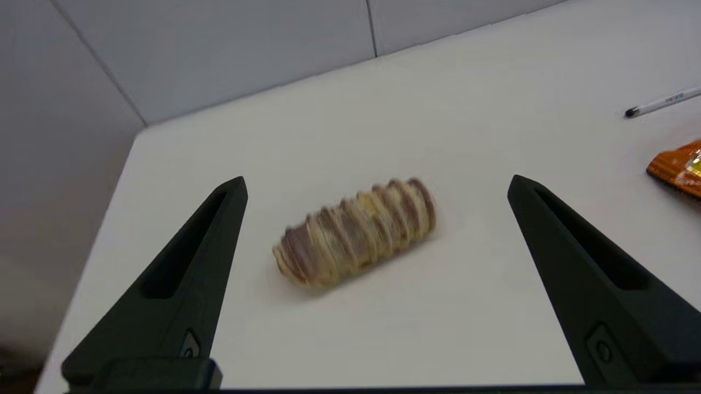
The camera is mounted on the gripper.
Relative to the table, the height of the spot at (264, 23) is 9.9 centimeters.
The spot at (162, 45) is 11.0 centimeters above the table.
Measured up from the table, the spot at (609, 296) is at 19.1 centimeters.
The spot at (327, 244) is 4.0 centimeters above the table.
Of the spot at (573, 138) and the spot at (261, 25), the spot at (261, 25) is higher.
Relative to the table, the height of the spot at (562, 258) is 18.2 centimeters.
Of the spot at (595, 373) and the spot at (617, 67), the spot at (595, 373) is higher.
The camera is 26.6 centimeters above the table.
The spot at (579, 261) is 18.7 centimeters above the table.
